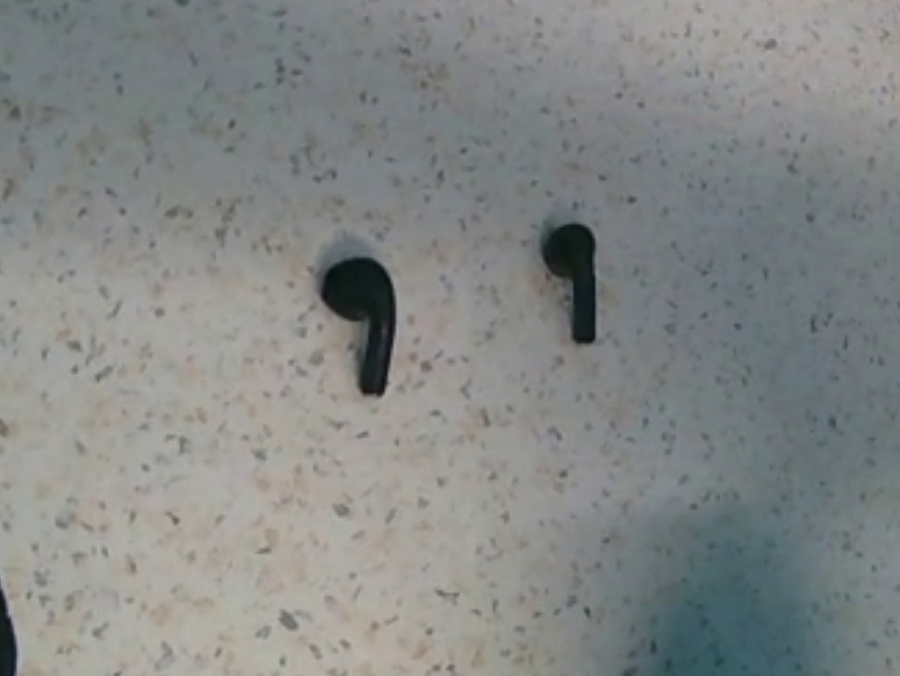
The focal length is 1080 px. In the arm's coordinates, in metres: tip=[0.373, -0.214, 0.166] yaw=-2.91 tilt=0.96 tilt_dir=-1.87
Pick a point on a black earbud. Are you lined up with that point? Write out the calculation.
Black earbud: pixel (361, 317)
Where the gripper would land if it went straight down: (79, 587)
Error right in the picture ≈ 0.054 m
Error up in the picture ≈ 0.061 m
Picture right, in the arm's axes = (cos(yaw), sin(yaw)) = (cos(-2.91), sin(-2.91)) = (-0.973, -0.230)
Picture up, in the arm's axes = (-sin(yaw), cos(yaw)) = (0.230, -0.973)
Move = error right × picture right + error up × picture up = 0.054 × (-0.973, -0.230) + 0.061 × (0.230, -0.973) = (-0.039, -0.072) m
Goal = tip + move = (0.373, -0.214) + (-0.039, -0.072) = (0.334, -0.286) m
Distance to move = √((-0.039)² + (-0.072)²) = 0.082 m
Lined up (within 0.02 m)? 0.082 ≥ 0.02, so no
